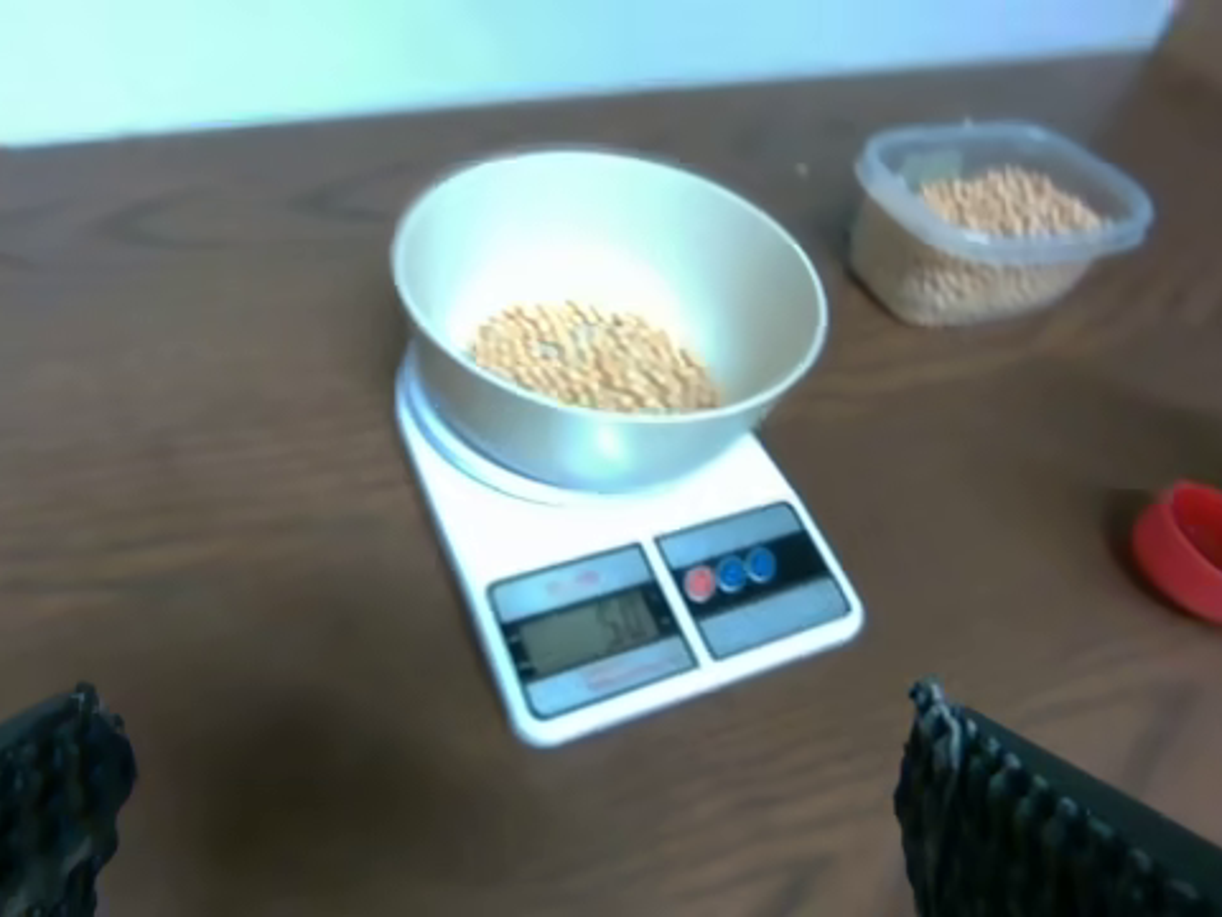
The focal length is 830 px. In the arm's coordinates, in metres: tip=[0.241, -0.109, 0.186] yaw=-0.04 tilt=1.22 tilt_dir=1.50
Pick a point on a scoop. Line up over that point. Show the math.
Scoop: at (1220, 551)
Spot straight below the gripper: below the picture
Error right in the picture ~ 0.346 m
Error up in the picture ~ 0.194 m
Picture right, in the arm's axes = (cos(yaw), sin(yaw)) = (cos(-0.04), sin(-0.04)) = (0.999, -0.040)
Picture up, in the arm's axes = (-sin(yaw), cos(yaw)) = (0.040, 0.999)
Move = error right * picture right + error up * picture up = 0.346 * (0.999, -0.040) + 0.194 * (0.040, 0.999) = (0.353, 0.180) m
Goal = tip + move = (0.241, -0.109) + (0.353, 0.180) = (0.594, 0.071) m
Length of the move = sqrt(0.353**2 + 0.180**2) = 0.396 m
Lined up to begin with (within 0.02 m)? 0.396 >= 0.02, so no
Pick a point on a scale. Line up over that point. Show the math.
Scale: at (650, 594)
Spot straight below the gripper: below the picture
Error right in the picture ~ 0.068 m
Error up in the picture ~ 0.145 m
Picture right, in the arm's axes = (cos(yaw), sin(yaw)) = (cos(-0.04), sin(-0.04)) = (0.999, -0.040)
Picture up, in the arm's axes = (-sin(yaw), cos(yaw)) = (0.040, 0.999)
Move = error right * picture right + error up * picture up = 0.068 * (0.999, -0.040) + 0.145 * (0.040, 0.999) = (0.074, 0.142) m
Goal = tip + move = (0.241, -0.109) + (0.074, 0.142) = (0.315, 0.033) m
Length of the move = sqrt(0.074**2 + 0.142**2) = 0.160 m
Lined up to begin with (within 0.02 m)? 0.160 >= 0.02, so no
